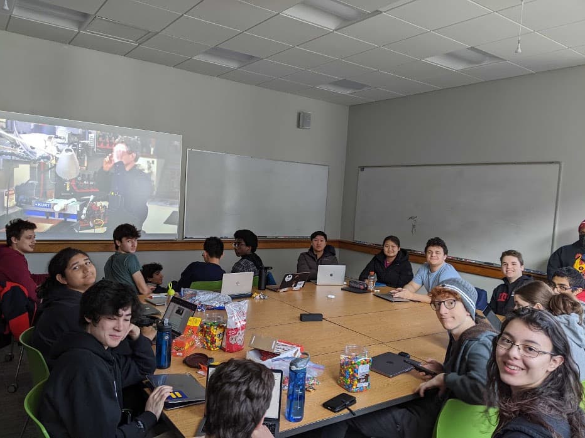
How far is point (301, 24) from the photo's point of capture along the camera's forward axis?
3.90 m

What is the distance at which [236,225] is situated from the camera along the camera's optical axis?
6.11 meters

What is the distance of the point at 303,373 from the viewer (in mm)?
1667

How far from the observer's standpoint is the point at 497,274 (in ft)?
16.5

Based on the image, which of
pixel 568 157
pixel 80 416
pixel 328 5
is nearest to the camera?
pixel 80 416

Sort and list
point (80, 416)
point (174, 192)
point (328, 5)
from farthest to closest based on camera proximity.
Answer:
point (174, 192) → point (328, 5) → point (80, 416)

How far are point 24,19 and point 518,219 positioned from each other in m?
5.44

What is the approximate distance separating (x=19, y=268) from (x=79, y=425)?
2.36m

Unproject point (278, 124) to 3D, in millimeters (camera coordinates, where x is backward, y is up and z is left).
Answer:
(-6363, 1374, 201)

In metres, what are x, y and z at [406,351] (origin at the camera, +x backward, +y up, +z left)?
(-2.54, -0.77, -0.66)

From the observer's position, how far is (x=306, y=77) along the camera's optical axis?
218 inches

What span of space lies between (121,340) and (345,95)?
5234mm

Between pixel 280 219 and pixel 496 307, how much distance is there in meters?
3.36

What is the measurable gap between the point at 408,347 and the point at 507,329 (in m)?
1.26

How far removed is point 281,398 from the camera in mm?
1692

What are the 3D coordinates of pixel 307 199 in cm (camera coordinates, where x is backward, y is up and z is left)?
(-677, 31, -23)

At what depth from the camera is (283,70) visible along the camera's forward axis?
530 cm

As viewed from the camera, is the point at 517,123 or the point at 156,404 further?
the point at 517,123

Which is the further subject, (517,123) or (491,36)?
(517,123)

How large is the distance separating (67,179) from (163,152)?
1144mm

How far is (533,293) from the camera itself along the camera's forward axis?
258cm

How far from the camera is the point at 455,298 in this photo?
2.13 m

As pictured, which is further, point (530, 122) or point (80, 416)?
point (530, 122)
